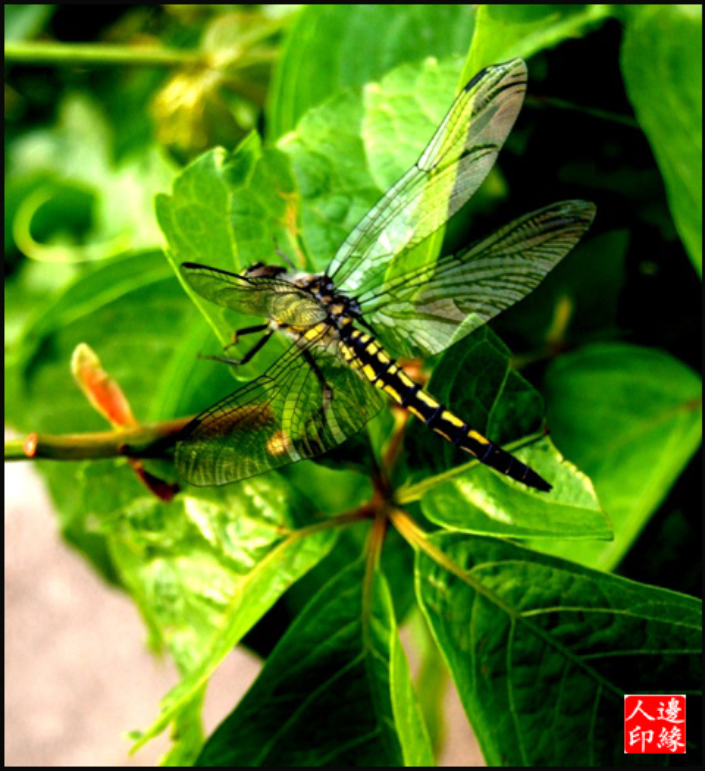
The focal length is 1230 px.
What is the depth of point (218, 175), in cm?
14.5
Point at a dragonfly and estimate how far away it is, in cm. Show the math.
Pixel: (381, 309)
Edges: (201, 485), (525, 65)
Span in pixels = √((525 − 201)² + (485 − 65)²) = 530 px
True span ≈ 6.5 cm
Depth = focal length × true span ÷ span in pixels = 1230 × 6.5 ÷ 530 = 15.1 cm
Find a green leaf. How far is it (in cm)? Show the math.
Pixel: (213, 572)
Edges: (140, 745), (281, 478)
Span in pixels = √((281 − 140)² + (745 − 478)²) = 302 px
True span ≈ 3.7 cm
Depth = focal length × true span ÷ span in pixels = 1230 × 3.7 ÷ 302 = 15.1 cm
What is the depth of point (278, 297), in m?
0.148
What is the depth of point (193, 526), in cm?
15.3
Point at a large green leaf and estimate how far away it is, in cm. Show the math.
Pixel: (552, 651)
Edges: (420, 598), (699, 733)
Span in pixels = √((699 − 420)² + (733 − 598)²) = 310 px
True span ≈ 3.5 cm
Depth = focal length × true span ÷ span in pixels = 1230 × 3.5 ÷ 310 = 13.9 cm
